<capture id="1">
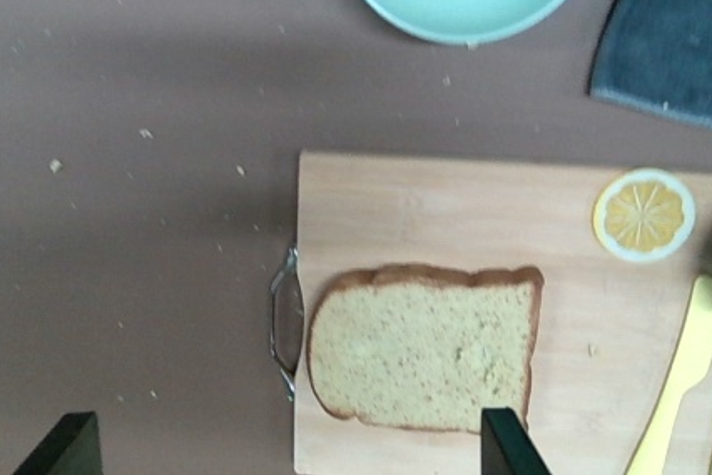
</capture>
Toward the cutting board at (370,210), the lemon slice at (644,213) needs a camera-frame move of 16.2 cm left, 0.1 cm up and 1.8 cm forward.
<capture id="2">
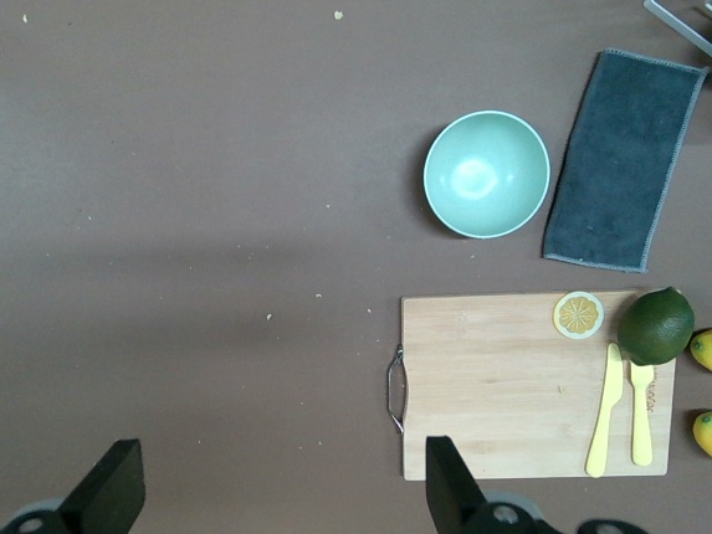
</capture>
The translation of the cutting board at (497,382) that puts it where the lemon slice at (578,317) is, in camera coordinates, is 8.9 cm right, 8.2 cm up and 1.8 cm back.
